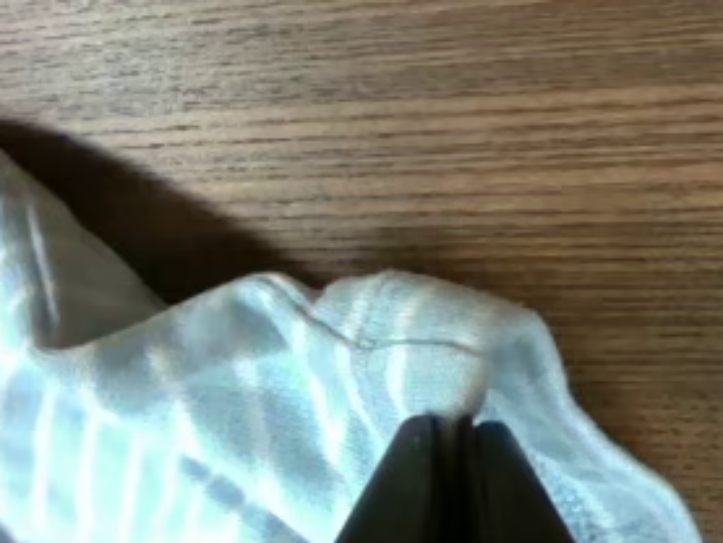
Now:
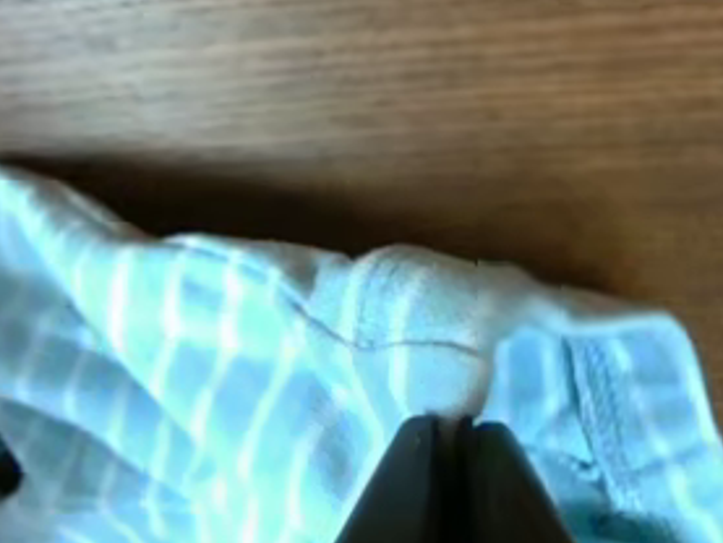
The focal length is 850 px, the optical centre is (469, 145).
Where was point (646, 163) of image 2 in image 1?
[670, 342]
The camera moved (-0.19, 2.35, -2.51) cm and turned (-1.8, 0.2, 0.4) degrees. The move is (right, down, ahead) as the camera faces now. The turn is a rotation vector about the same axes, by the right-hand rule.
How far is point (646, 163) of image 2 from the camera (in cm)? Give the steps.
Same point in image 1: (670, 342)
Lens distortion: small
Without the rotation = (670, 342) rotated by (1.8, -0.2, -0.4) degrees = (667, 313)
Parallax in y = 313 − 163 = 150 px
Pixels from centre = 313 − 145 = 168 px
Depth = (focal length × move down − pixels from centre × move ahead) ÷ parallax = (850 × 2.35 − 168 × (-2.51)) ÷ 150 = (1997.5 − (-421.68)) ÷ 150 = 2419.18 ÷ 150 = 16.1 cm
